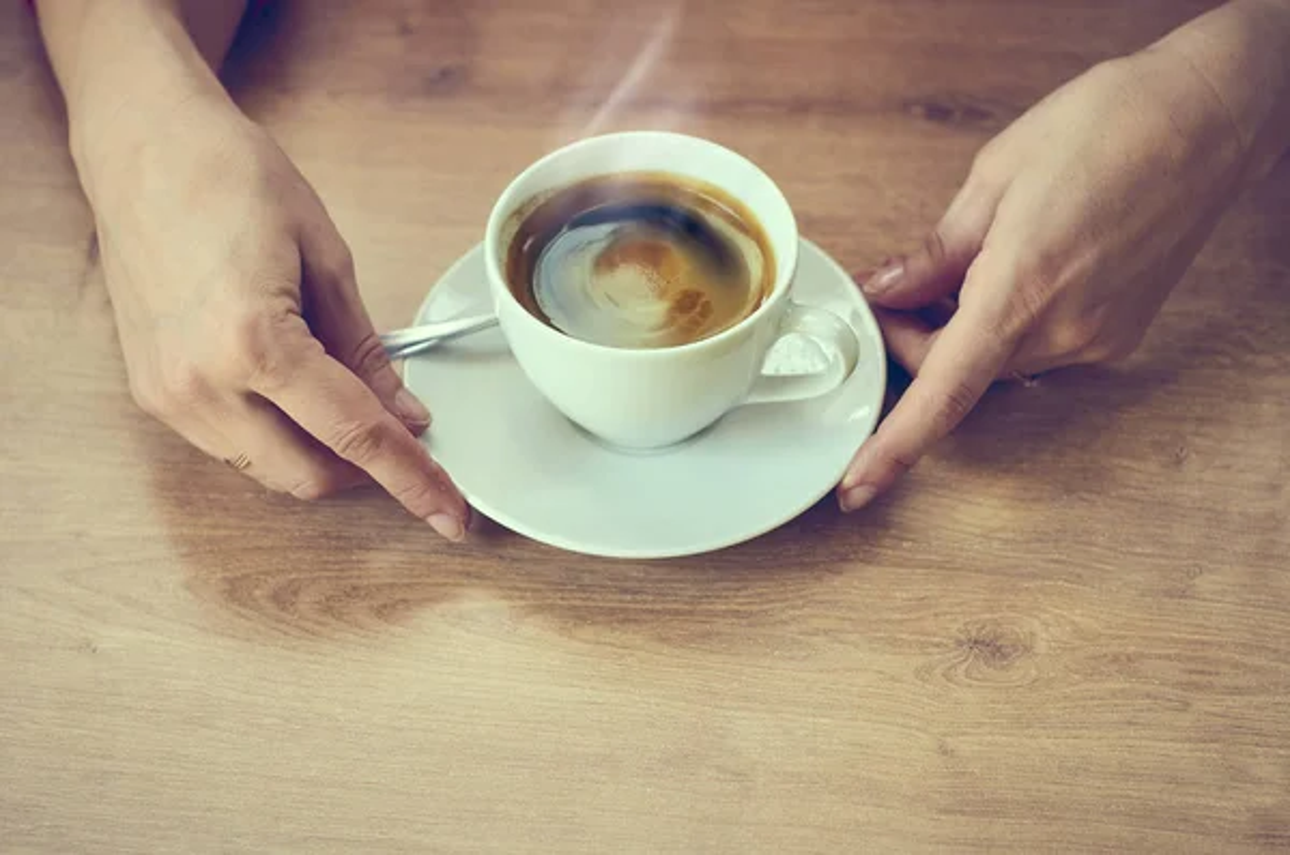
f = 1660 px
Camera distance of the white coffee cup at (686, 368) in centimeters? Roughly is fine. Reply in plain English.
The depth of the white coffee cup at (686, 368) is 47 cm.
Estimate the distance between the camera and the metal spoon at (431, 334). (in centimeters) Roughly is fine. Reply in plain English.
The camera is separated from the metal spoon at (431, 334) by 52 cm.
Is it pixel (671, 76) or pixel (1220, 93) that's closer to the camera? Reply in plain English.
Of pixel (671, 76) and pixel (1220, 93), the shallower in depth is pixel (1220, 93).
